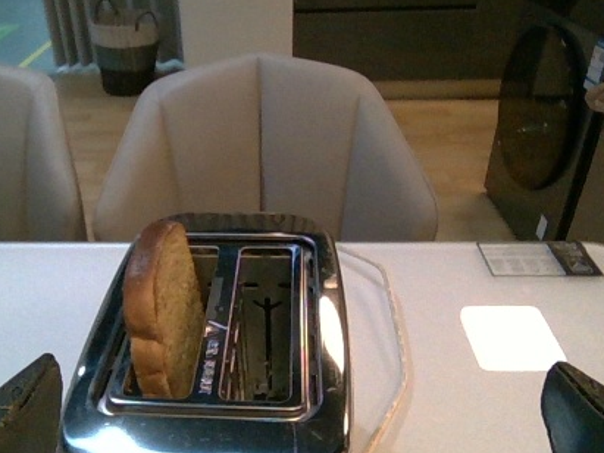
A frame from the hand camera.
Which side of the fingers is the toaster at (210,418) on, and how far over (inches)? Left 1 inch.
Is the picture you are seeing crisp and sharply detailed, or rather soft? It is rather soft, with little fine detail.
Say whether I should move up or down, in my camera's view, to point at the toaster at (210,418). Down.
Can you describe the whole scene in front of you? A shiny toaster stands on a white table, with a slice of bread in its left slot and its right slot empty. A flat white square and a printed card lie on the table to the right. Behind the table are padded chairs, a basket on the floor and a dark appliance with a round door.
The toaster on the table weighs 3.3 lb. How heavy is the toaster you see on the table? 3.3 lb
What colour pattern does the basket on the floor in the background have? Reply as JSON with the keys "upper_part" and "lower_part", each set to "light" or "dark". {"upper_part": "light", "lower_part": "dark"}
